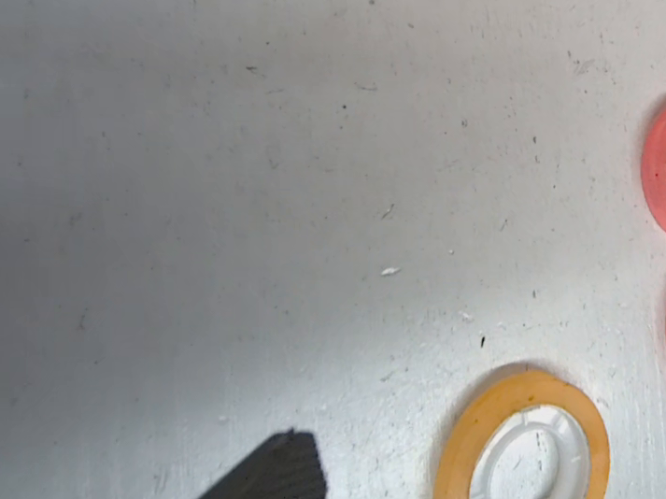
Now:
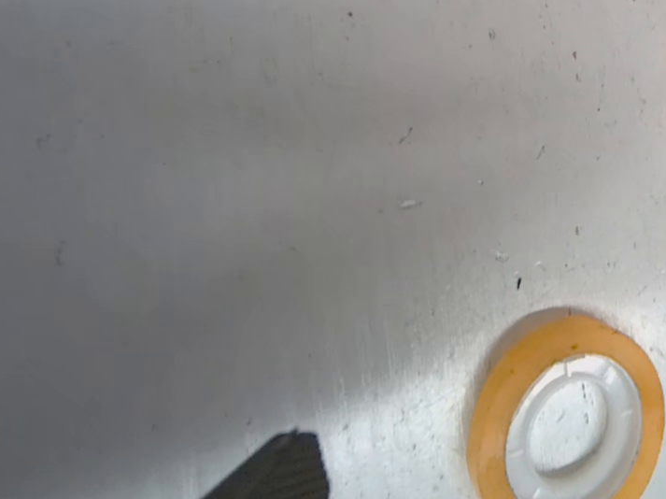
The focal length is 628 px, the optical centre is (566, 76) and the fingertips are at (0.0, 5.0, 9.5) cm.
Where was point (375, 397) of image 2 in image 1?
[353, 447]
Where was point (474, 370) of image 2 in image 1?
[441, 421]
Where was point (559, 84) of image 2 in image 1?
[521, 165]
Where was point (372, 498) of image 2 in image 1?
out of view
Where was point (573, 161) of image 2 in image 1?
[532, 232]
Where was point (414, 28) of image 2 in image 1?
[398, 118]
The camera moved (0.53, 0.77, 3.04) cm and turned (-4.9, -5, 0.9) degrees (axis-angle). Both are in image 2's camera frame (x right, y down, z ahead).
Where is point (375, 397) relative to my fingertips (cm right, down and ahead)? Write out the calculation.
Same point in image 1: (353, 447)
Lens distortion: small
Without the rotation = (353, 447) rotated by (4.9, 5, -0.9) degrees = (425, 373)
Shift in x = 425 - 375 = 50 px
Pixels from centre = 425 - 566 = -141 px
Depth = (focal length · move right - pixels from centre · move ahead) / shift = (628 · 0.53 - (-141) · 3.04) / 50 = (332.84 - (-428.64)) / 50 = 761.48 / 50 = 15.2 cm
Right of the camera ≈ -4.7 cm
Down from the camera ≈ 7.3 cm
Offset = (right, down, depth) - fingertips = (-4.7, 7.3, 15.2) - (0.0, 5.0, 9.5) = (-4.7, 2.3, 5.7) cm
Between the fingers? no
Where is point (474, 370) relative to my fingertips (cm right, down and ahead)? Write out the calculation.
Same point in image 1: (441, 421)
Lens distortion: small
Without the rotation = (441, 421) rotated by (4.9, 5, -0.9) degrees = (506, 352)
Shift in x = 506 - 474 = 32 px
Pixels from centre = 506 - 566 = -60 px
Depth = (focal length · move right - pixels from centre · move ahead) / shift = (628 · 0.53 - (-60) · 3.04) / 32 = (332.84 - (-182.4)) / 32 = 515.24 / 32 = 16.1 cm
Right of the camera ≈ -2.4 cm
Down from the camera ≈ 7.1 cm
Offset = (right, down, depth) - fingertips = (-2.4, 7.1, 16.1) - (0.0, 5.0, 9.5) = (-2.4, 2.1, 6.6) cm
Between the fingers? no
